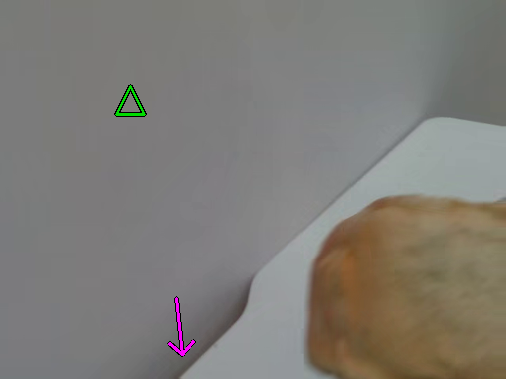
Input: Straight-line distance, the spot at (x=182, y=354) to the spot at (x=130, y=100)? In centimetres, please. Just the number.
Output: 21.7
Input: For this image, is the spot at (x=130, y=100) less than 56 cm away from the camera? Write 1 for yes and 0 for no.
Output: 1
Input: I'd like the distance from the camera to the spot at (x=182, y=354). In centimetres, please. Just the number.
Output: 39.9
